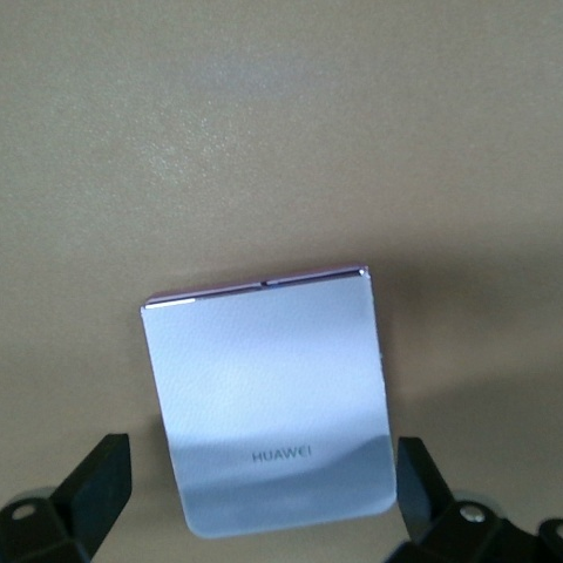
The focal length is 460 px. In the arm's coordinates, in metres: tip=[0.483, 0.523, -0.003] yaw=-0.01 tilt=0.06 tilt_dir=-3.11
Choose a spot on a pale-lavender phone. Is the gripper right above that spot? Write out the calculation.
Pale-lavender phone: pixel (268, 387)
Going straight down, the gripper lands at: (268, 448)
Gap right in the picture ≈ 0.003 m
Gap up in the picture ≈ 0.029 m
Picture right, in the arm's axes = (cos(yaw), sin(yaw)) = (cos(-0.01), sin(-0.01)) = (1.000, -0.010)
Picture up, in the arm's axes = (-sin(yaw), cos(yaw)) = (0.010, 1.000)
Move = gap right · picture right + gap up · picture up = 0.003 · (1.000, -0.010) + 0.029 · (0.010, 1.000) = (0.003, 0.029) m
Target = tip + move = (0.483, 0.523) + (0.003, 0.029) = (0.486, 0.552) m
Distance to move = √(0.003² + 0.029²) = 0.029 m
Lined up (within 0.02 m)? 0.029 ≥ 0.02, so no
